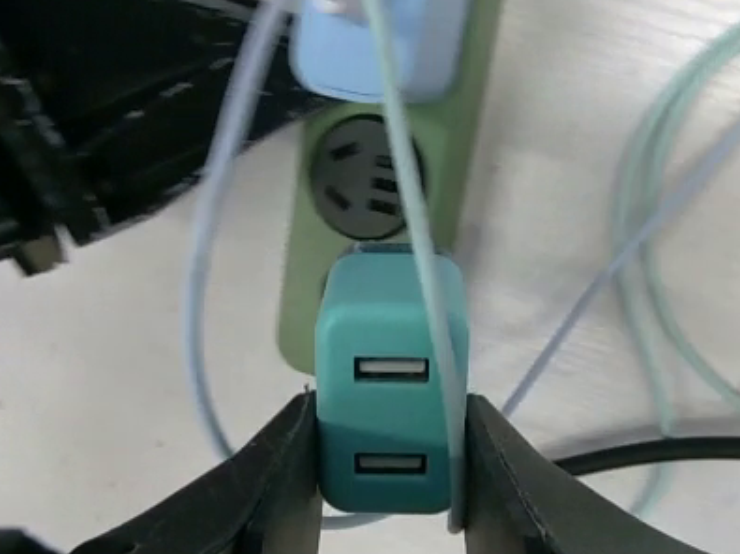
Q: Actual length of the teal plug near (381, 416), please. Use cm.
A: 5.1
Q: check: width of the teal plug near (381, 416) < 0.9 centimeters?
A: no
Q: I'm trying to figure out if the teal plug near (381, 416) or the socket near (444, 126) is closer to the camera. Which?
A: teal plug
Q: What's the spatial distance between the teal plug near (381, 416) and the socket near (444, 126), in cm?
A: 10.4
